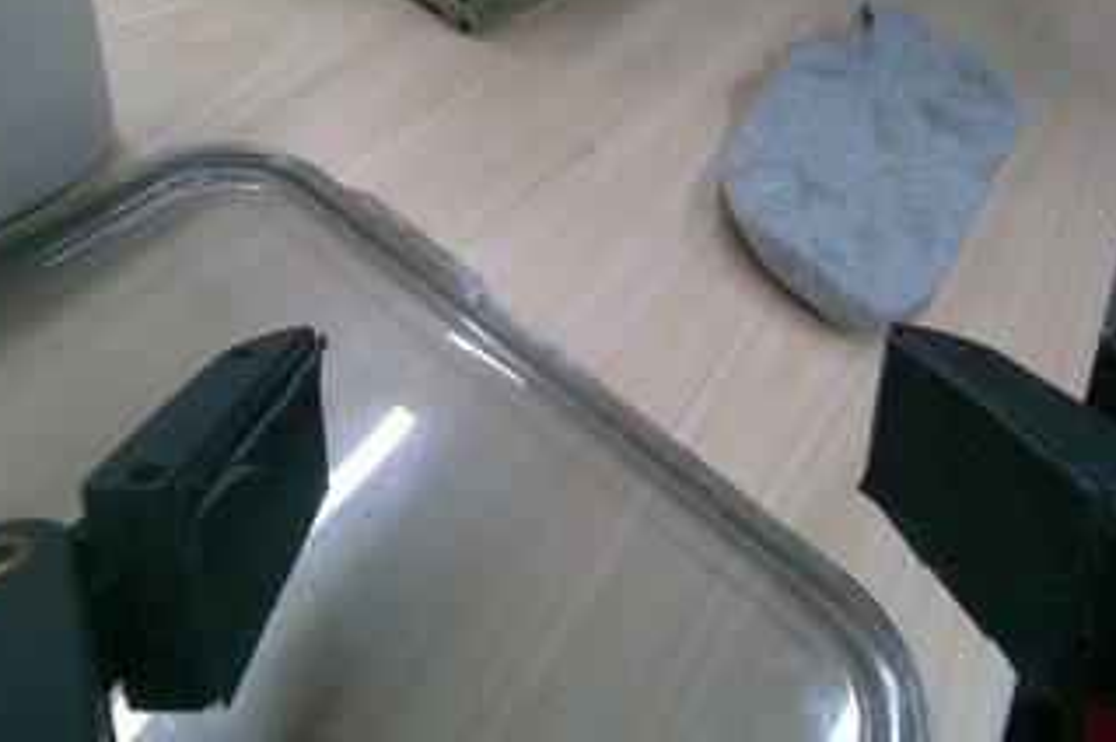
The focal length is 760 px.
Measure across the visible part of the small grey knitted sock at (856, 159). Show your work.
Real size ≈ 7.1 cm
Edge pixels: (752, 105), (970, 218)
Apparent size = sqrt((970 - 752)^2 + (218 - 105)^2) = 246 px
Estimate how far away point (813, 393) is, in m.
0.186
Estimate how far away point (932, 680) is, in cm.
15.2
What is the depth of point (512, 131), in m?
0.212
